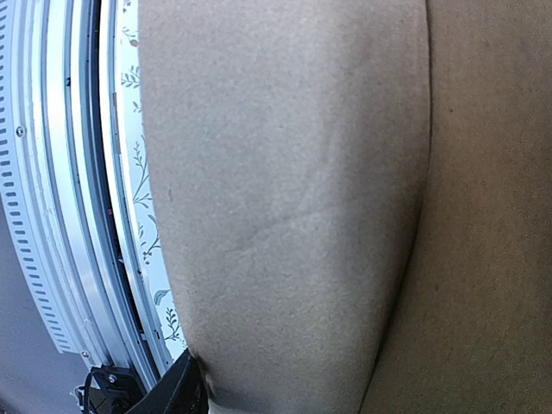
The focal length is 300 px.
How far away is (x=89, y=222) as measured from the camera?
24.3 centimetres

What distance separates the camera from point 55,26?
0.180m

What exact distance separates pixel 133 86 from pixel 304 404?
0.246 metres

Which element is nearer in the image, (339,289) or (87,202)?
(339,289)

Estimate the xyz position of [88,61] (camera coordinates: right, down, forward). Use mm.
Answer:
(-168, -128, 203)

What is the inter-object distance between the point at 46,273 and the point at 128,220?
13.2 cm

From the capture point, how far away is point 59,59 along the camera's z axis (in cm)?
19.1

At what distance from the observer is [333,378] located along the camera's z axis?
0.074 metres

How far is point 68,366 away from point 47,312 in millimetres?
99

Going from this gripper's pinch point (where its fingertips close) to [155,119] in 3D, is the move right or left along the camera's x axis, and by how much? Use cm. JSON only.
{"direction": "left", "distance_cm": 2.7}

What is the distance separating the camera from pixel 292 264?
0.209 feet

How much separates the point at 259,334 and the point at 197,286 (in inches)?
0.77

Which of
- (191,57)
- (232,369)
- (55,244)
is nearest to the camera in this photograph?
(191,57)

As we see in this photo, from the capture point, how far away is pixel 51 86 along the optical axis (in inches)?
7.79

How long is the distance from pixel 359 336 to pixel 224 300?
0.118 ft

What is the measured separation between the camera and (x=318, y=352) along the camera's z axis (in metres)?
0.070

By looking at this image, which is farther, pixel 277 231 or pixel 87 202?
pixel 87 202

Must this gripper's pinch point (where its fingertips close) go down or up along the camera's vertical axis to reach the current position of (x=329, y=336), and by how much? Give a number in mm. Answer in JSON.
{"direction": "up", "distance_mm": 19}

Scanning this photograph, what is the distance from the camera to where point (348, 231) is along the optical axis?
0.061 meters

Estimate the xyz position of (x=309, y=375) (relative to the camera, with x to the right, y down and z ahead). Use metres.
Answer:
(0.009, 0.048, 0.073)

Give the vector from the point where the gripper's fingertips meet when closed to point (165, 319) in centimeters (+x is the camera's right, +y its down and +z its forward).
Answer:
(-12.1, 6.9, 18.8)

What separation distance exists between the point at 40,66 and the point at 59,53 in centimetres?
2.6

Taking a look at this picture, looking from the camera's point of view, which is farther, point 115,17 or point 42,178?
point 42,178

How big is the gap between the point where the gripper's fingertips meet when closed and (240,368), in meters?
0.024

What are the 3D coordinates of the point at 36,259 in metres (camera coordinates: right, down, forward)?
(-0.266, 0.059, 0.246)

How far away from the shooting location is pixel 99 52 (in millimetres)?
202

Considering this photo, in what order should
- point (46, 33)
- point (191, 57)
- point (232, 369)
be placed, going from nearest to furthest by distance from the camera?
point (191, 57) < point (232, 369) < point (46, 33)
